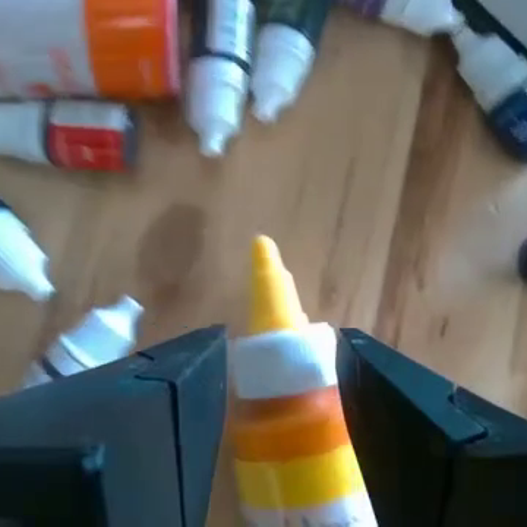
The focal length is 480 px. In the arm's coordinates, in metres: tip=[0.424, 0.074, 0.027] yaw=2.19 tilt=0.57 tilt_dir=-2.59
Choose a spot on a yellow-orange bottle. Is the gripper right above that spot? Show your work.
Yellow-orange bottle: pixel (277, 403)
Going straight down, the gripper lands at: (287, 344)
Offset right in the image ≈ -0.003 m
Offset up in the image ≈ -0.014 m
Image right, in the arm's axes = (cos(yaw), sin(yaw)) = (cos(2.19), sin(2.19)) = (-0.580, 0.814)
Image up, in the arm's axes = (-sin(yaw), cos(yaw)) = (-0.814, -0.580)
Move = offset right × image right + offset up × image up = -0.003 × (-0.580, 0.814) + (-0.014) × (-0.814, -0.580) = (0.013, 0.006) m
Goal = tip + move = (0.424, 0.074) + (0.013, 0.006) = (0.437, 0.080) m
Length of the move = √(0.013² + 0.006²) = 0.014 m
Lined up (within 0.02 m)? 0.014 < 0.02, so yes
